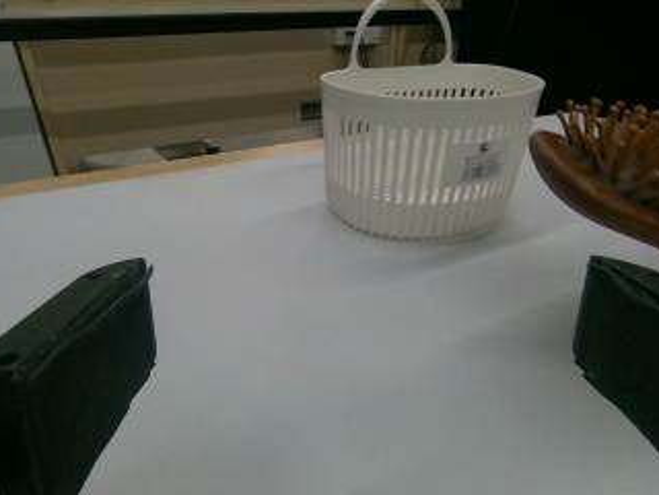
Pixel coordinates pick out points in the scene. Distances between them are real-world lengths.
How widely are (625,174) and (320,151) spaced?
0.353 meters

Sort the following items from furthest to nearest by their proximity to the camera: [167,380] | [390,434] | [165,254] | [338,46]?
[338,46] → [165,254] → [167,380] → [390,434]

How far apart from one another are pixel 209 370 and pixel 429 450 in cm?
10.6

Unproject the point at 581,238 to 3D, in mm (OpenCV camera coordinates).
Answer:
(187, -7, 336)

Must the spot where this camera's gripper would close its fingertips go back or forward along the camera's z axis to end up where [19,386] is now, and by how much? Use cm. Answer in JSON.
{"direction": "back", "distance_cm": 6.0}

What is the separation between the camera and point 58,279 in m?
0.275

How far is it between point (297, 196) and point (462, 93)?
0.167 metres

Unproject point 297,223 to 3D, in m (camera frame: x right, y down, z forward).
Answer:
(-0.025, -0.018, 0.347)

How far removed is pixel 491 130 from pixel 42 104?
133.6cm

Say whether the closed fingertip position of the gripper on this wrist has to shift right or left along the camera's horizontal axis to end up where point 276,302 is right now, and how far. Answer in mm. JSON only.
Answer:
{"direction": "left", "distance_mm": 37}

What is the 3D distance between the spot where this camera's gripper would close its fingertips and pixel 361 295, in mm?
157

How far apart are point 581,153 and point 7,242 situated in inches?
14.20

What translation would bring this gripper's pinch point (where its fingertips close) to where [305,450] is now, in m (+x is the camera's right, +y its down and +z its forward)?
(-0.016, 0.074, 0.065)

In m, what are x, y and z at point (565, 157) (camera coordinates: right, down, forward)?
(0.096, -0.037, 0.185)

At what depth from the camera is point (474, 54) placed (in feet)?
4.715

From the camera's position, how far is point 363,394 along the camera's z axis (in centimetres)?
20.3

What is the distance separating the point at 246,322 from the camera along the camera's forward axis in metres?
0.245

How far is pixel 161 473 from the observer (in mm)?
168

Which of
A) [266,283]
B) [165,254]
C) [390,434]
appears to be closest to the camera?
[390,434]

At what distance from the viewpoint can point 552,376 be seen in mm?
216

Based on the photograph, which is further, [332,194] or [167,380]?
[332,194]

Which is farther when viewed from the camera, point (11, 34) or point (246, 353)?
point (11, 34)

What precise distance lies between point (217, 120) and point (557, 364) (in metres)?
1.421

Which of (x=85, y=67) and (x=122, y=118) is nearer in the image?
(x=85, y=67)

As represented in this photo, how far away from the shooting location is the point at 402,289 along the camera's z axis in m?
0.275

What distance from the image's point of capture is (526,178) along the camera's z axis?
437 millimetres

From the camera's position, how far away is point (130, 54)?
1255 mm
